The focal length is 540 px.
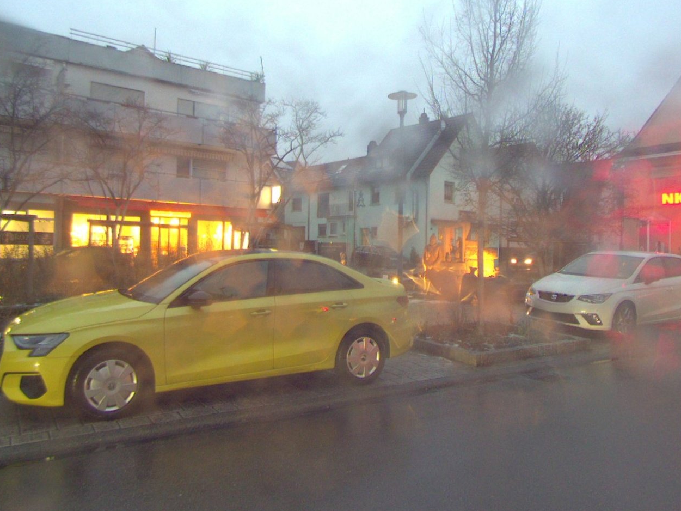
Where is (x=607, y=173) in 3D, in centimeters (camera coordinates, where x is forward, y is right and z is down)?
(1798, 878, -262)

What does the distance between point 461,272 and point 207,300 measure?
995 cm

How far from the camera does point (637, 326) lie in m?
10.0

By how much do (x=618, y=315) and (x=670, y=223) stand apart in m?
28.8

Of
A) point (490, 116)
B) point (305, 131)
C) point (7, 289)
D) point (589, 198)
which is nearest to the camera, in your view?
point (490, 116)

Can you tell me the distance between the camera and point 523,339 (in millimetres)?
8053

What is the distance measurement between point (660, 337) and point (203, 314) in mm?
8225

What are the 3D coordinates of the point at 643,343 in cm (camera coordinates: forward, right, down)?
(871, 478, 133)

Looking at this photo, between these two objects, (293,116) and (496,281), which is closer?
(293,116)

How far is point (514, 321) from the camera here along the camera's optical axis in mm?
9072

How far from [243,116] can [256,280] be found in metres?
6.06

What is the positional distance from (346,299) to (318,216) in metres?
41.4

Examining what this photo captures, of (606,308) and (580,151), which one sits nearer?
(606,308)

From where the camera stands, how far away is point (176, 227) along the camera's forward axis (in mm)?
26628

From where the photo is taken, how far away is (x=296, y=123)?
1043 cm

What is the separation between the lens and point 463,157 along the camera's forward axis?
868cm

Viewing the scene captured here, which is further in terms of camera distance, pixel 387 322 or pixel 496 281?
pixel 496 281

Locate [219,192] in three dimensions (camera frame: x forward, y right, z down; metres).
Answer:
(26.28, -6.01, -3.00)

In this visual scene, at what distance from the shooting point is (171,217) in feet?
104

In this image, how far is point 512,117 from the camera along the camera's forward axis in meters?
8.93

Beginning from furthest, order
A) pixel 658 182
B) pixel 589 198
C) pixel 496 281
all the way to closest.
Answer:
pixel 658 182 → pixel 589 198 → pixel 496 281

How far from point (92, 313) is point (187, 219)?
75.4 feet

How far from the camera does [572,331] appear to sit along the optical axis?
941cm
